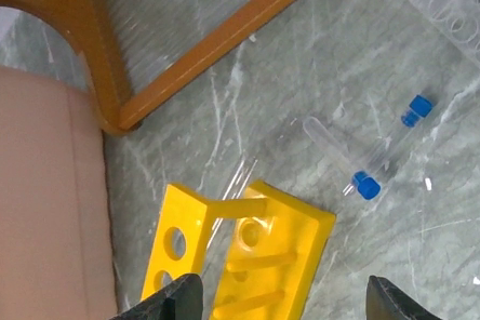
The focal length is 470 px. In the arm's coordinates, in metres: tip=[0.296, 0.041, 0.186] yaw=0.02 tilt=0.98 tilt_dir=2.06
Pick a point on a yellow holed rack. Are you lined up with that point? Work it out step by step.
Yellow holed rack: at (281, 234)
Going straight down, the gripper lands at: (451, 248)
Offset right in the image ≈ -0.122 m
Offset up in the image ≈ 0.006 m
Image right, in the arm's axes = (cos(yaw), sin(yaw)) = (cos(0.02), sin(0.02)) = (1.000, 0.020)
Image up, in the arm's axes = (-sin(yaw), cos(yaw)) = (-0.020, 1.000)
Move = offset right * image right + offset up * image up = -0.122 * (1.000, 0.020) + 0.006 * (-0.020, 1.000) = (-0.122, 0.004) m
Target = tip + move = (0.296, 0.041) + (-0.122, 0.004) = (0.174, 0.045) m
Distance to move = sqrt((-0.122)^2 + 0.004^2) = 0.122 m
Lined up (within 0.02 m)? 0.122 >= 0.02, so no
